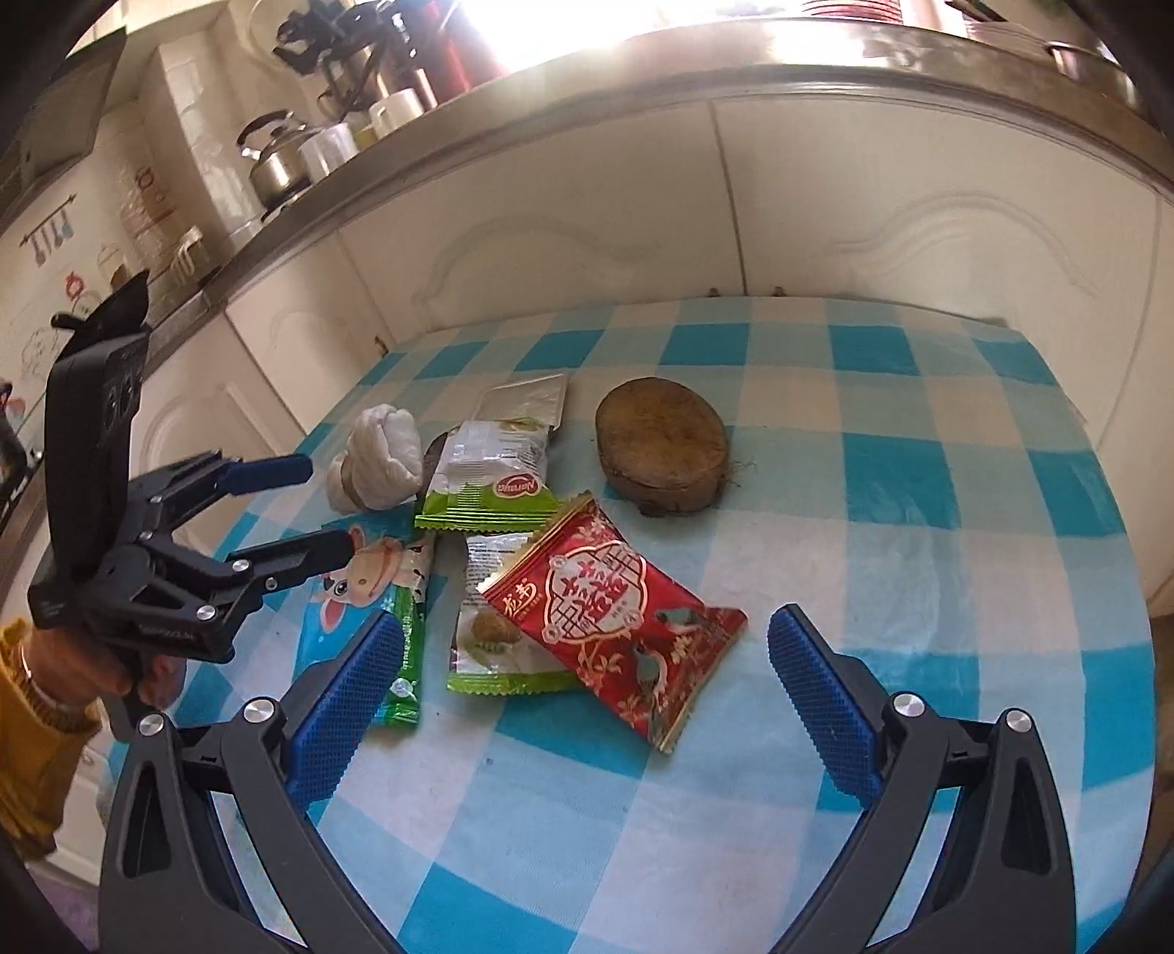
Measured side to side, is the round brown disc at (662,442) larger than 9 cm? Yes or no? No
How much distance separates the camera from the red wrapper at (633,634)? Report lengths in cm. Roughly 13 cm.
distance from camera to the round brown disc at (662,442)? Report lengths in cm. Its depth is about 20 cm.
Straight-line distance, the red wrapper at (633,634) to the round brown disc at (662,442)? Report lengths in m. About 0.10 m.
